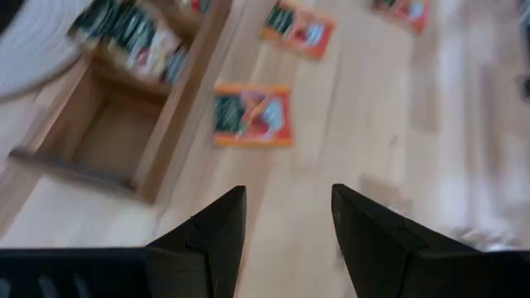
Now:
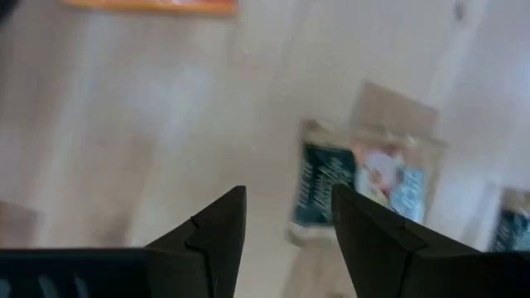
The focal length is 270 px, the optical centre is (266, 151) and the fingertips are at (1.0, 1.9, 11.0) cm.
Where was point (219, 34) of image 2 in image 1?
[285, 157]
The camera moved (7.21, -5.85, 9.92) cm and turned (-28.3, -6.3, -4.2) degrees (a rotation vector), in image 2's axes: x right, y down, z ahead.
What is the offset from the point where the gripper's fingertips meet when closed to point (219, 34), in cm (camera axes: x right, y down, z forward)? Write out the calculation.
Same point in image 1: (285, 157)
Lens distortion: small
Without the rotation = (285, 157) rotated by (28.3, 6.3, 4.2) degrees = (325, 15)
Disparity in x = 325 - 219 = 106 px
Pixels from centre = 325 - 266 = 59 px
Depth = (focal length × move right - pixels from centre × move ahead) / disparity = (270 × 7.21 - 59 × 9.92) / 106 = (1946.7 - 585.28) / 106 = 1361.42 / 106 = 12.8 cm
Right of the camera = (x - centre x) × depth / focal length = (219 - 266) × 12.8 / 270 = -2.2 cm
Down from the camera = (y - centre y) × depth / focal length = (34 - 151) × 12.8 / 270 = -5.5 cm
Offset = (right, down, depth) - fingertips = (-2.2, -5.5, 12.8) - (1.0, 1.9, 11.0) = (-3.2, -7.4, 1.8) cm
Between the fingers? no
